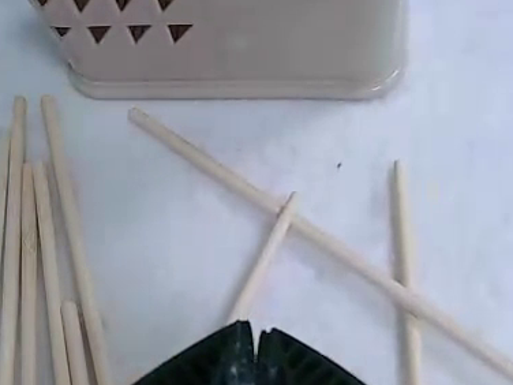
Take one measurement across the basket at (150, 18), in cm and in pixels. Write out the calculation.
True span ~ 13.7 cm
Edges: (42, 19), (405, 19)
Span in the image = 405 - 42 = 363 px
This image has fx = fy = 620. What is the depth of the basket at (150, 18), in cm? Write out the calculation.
Depth = focal length * true span / span in the image = 620 * 13.7 / 363 = 23.4 cm
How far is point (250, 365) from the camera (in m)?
0.128
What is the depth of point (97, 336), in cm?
22.5
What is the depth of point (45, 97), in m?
0.281
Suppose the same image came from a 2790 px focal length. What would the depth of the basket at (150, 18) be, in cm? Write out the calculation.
Depth = focal length * true span / span in the image = 2790 * 13.7 / 363 = 105.3 cm
